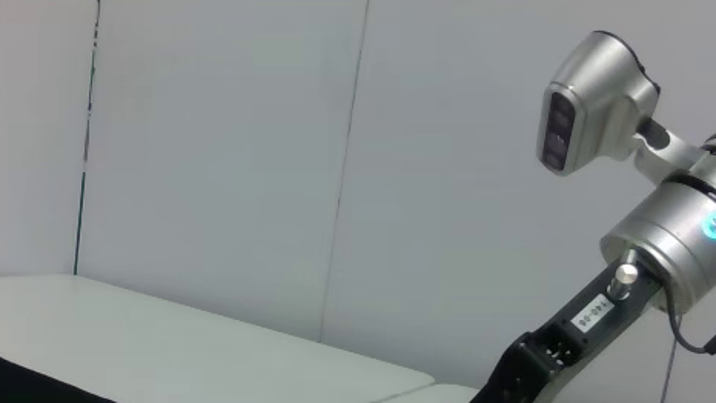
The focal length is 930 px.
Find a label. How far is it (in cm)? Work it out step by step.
Pixel: (599, 306)
Endpoints: (577, 328), (608, 299)
Apparent size = √((608 - 577)² + (328 - 299)²) = 42 px
Real size ≈ 2.4 cm
Distance from the camera = focal length · real size / apparent size = 930 · 2.4 / 42 = 53.1 cm
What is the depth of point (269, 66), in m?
1.08
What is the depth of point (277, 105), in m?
1.08
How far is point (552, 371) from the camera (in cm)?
53.5
